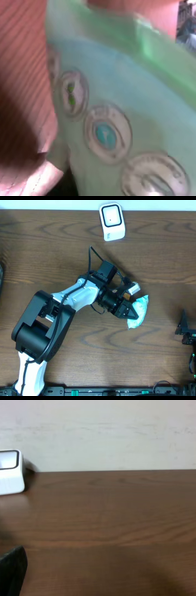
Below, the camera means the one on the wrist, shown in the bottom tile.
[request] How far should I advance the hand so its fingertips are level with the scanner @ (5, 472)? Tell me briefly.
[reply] About 34.7 centimetres.
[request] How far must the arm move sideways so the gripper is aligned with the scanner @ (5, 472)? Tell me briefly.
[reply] Roughly 27.0 centimetres to the left for the scanner @ (5, 472).
